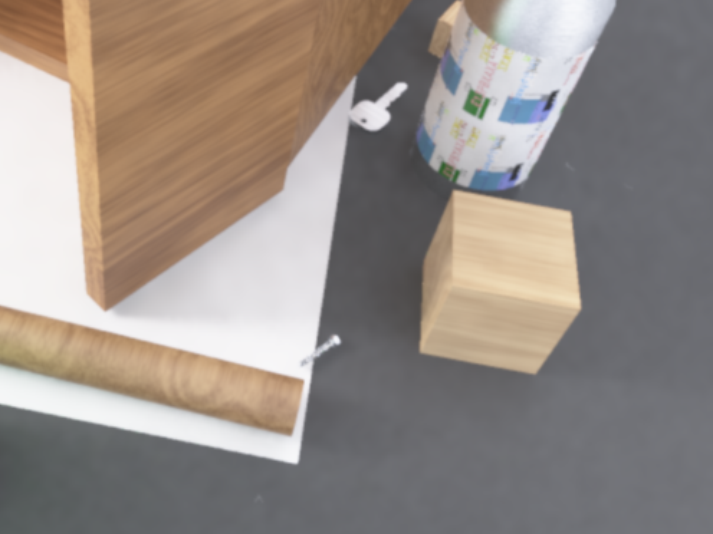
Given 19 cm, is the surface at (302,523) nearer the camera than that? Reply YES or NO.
NO

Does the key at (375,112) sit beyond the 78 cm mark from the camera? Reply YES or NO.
NO

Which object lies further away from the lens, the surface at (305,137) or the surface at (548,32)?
the surface at (305,137)

